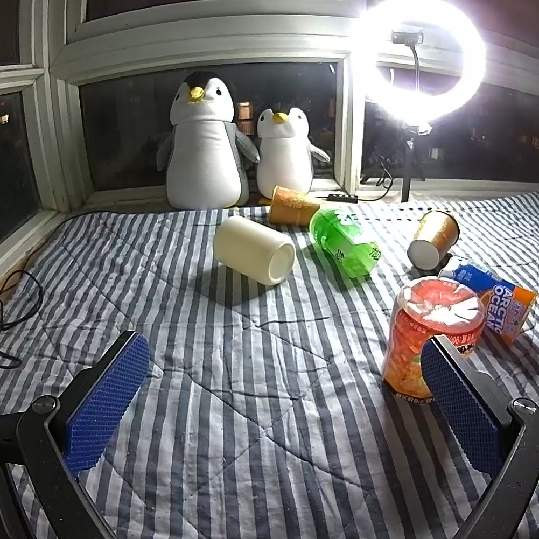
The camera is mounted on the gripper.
**In terms of width, is the green bottle larger than 4 centimeters? Reply YES or NO.**
YES.

**What camera-frame translation would place the brown paper cup seen at <291, 208> exactly where the green bottle seen at <336, 230> is (left/right, up/down, forward/back)? Report lengths in cm. No need to be exact.**
right by 6; down by 4; back by 10

